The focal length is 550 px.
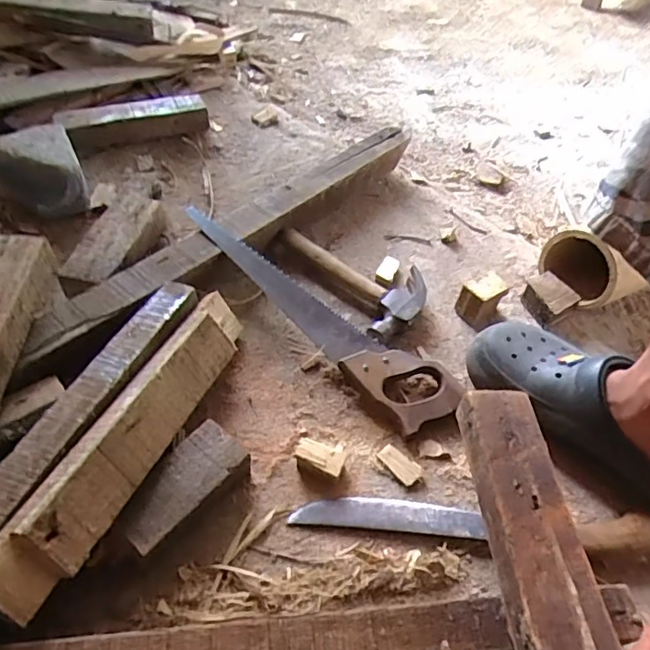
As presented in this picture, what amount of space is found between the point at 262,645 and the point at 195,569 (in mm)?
110

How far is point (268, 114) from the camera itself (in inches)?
39.18

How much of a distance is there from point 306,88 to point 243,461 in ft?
2.963

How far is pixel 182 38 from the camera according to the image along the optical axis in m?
1.044

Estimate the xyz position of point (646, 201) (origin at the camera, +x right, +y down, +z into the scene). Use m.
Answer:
(0.282, -0.109, 0.480)

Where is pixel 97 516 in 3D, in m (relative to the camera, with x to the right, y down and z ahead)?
(-0.183, 0.154, 0.439)

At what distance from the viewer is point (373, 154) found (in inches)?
33.57

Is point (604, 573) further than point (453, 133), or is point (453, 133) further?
point (453, 133)

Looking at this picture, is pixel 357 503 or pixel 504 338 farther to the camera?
pixel 504 338

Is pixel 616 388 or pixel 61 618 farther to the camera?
pixel 616 388

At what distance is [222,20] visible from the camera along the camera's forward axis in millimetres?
1320

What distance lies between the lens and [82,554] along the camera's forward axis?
423mm

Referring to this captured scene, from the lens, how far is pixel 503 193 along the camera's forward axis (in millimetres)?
1011

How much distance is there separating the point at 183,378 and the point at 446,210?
54.8cm

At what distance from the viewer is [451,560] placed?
20.06 inches

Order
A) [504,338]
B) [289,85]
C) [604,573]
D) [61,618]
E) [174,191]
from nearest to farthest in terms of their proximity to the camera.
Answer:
[61,618] < [604,573] < [504,338] < [174,191] < [289,85]

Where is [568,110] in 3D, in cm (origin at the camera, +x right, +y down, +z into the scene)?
(57.1, -50.3, 128.2)

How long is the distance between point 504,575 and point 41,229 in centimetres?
67.9

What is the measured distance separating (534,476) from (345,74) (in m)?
1.060

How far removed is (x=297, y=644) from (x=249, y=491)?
0.163m

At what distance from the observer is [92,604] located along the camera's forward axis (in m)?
0.456

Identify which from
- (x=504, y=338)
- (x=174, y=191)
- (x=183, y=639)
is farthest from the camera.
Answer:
(x=174, y=191)

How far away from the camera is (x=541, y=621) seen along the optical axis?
15.31 inches
